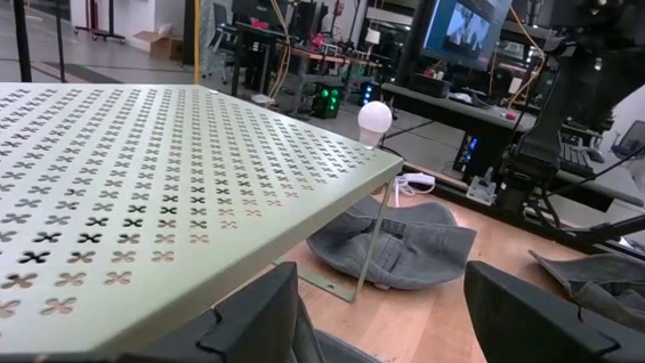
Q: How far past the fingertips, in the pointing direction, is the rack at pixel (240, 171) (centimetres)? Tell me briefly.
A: 9.7 cm along the approach axis.
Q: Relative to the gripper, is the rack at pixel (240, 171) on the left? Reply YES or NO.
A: YES
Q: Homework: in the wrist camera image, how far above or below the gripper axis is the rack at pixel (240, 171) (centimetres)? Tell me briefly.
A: Looks like 0.6 cm up.
